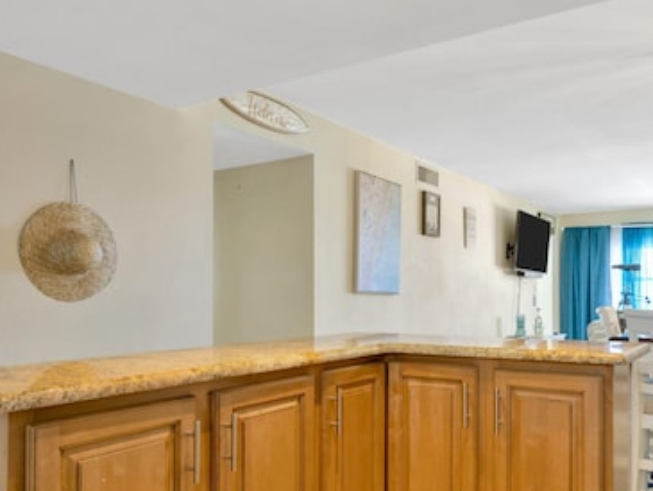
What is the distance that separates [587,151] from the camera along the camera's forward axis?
4854 mm

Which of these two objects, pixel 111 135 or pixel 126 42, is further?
pixel 111 135

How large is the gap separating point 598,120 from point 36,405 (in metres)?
4.06

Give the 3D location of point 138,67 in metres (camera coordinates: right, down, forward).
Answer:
(-0.79, -0.76, 2.70)

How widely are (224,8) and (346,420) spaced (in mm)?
1467

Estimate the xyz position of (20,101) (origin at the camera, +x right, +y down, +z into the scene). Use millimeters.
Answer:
(-1265, -591, 2664)

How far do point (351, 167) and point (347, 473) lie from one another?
3.04 metres

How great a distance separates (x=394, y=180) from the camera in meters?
4.94

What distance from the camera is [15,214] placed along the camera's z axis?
2617 millimetres

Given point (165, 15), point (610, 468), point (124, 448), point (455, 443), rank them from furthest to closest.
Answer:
point (165, 15) > point (455, 443) > point (610, 468) > point (124, 448)

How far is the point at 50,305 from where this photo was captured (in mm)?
2704

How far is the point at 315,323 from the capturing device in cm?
400

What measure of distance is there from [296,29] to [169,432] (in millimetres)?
1593

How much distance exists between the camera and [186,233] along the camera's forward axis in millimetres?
3322

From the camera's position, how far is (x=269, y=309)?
4259 millimetres

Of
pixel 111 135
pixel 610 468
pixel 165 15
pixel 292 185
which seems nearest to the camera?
pixel 610 468

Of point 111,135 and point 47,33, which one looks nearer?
point 47,33

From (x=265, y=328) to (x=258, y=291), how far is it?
0.29m

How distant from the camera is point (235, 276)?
178 inches

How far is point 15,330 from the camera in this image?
2574 millimetres

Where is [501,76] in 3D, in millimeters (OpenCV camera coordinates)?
(1020, -968, 3372)

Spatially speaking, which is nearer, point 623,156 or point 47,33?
point 47,33

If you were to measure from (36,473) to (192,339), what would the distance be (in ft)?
7.54
